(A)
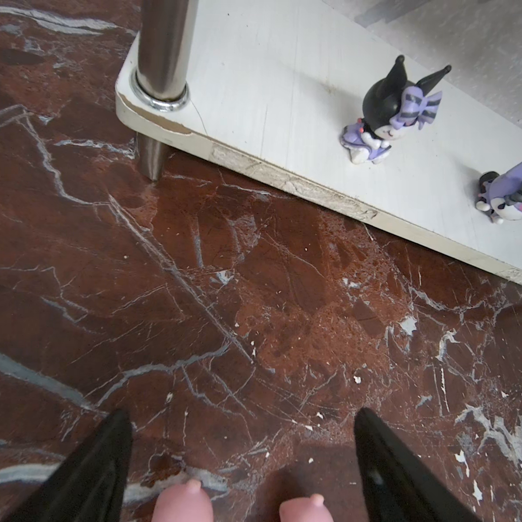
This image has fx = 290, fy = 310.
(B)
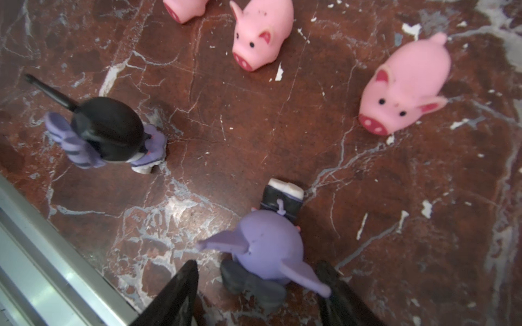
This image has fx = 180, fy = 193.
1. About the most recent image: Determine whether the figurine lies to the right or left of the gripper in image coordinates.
left
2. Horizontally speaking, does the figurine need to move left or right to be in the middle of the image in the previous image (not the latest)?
left
